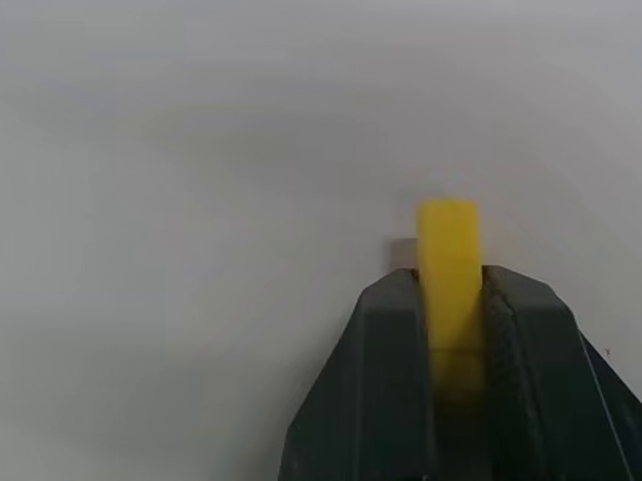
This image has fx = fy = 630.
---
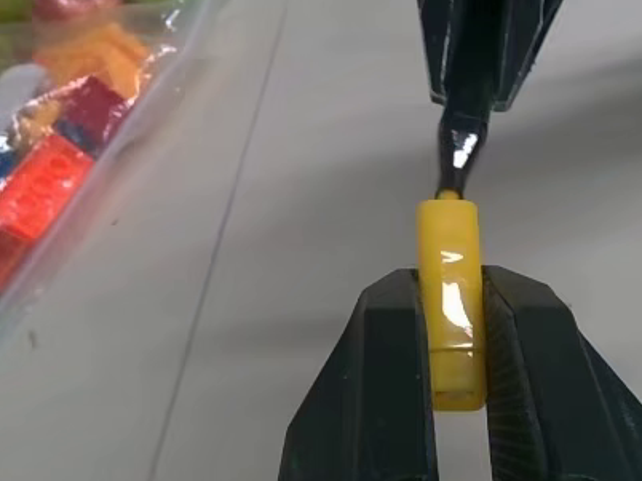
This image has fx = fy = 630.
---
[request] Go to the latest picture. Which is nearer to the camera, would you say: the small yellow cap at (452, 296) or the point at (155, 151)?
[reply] The small yellow cap at (452, 296)
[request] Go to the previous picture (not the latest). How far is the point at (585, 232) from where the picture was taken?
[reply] 10.3cm
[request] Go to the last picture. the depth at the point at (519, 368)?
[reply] 6.8cm
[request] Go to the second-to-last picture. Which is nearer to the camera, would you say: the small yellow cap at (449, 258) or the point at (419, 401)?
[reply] The point at (419, 401)
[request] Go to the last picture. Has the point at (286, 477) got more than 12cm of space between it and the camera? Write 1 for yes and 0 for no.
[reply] 0
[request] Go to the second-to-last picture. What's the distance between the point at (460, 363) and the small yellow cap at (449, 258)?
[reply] 1.6cm
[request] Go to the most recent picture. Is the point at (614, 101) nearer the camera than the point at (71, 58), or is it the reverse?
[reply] The point at (614, 101)
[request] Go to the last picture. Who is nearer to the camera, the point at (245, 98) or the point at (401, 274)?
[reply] The point at (401, 274)
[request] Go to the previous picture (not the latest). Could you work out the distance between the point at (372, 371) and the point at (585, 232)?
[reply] 5.5cm
